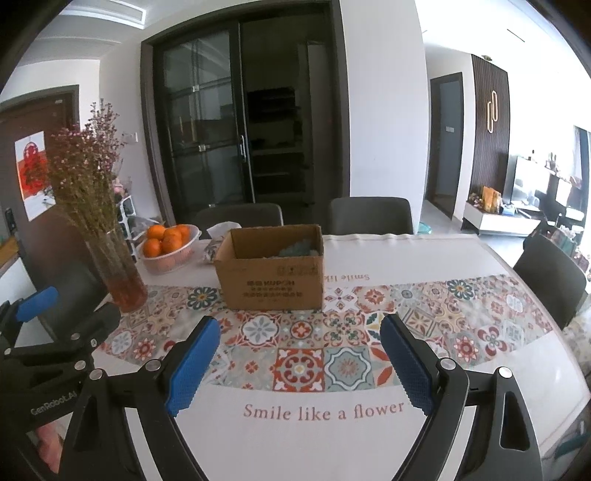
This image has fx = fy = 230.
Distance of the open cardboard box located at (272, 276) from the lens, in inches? Close to 19 in.
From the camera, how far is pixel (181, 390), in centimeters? 7 cm.
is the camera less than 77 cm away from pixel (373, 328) Yes.
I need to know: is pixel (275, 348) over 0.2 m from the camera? Yes.
